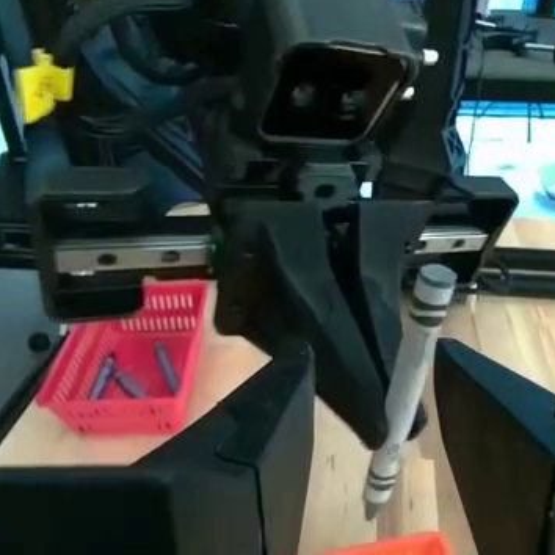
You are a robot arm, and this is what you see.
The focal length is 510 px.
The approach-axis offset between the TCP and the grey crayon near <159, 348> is 34.6 centimetres.
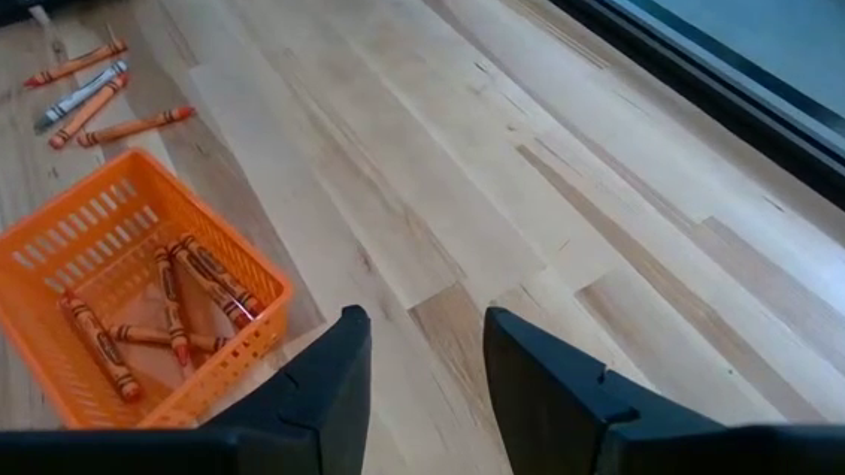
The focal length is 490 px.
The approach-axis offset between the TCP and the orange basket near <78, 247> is 18.1 centimetres.
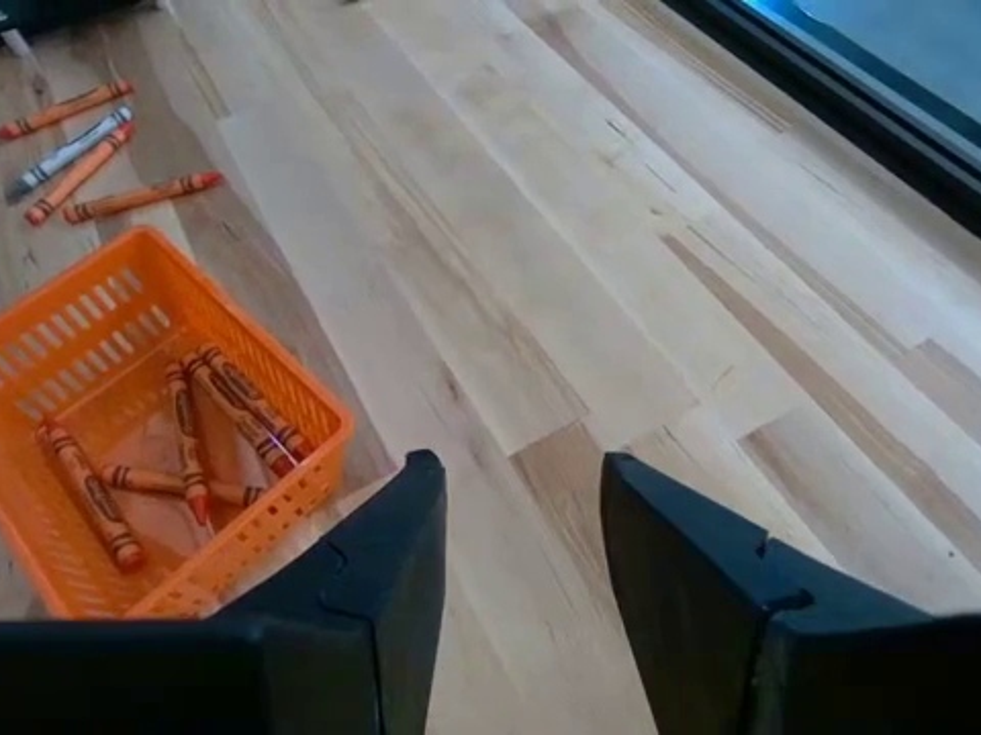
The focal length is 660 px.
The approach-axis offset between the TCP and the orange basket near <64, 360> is 18.5 centimetres.
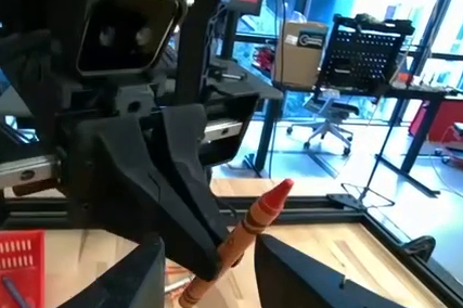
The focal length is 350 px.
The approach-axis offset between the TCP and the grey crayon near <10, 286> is 28.7 centimetres.
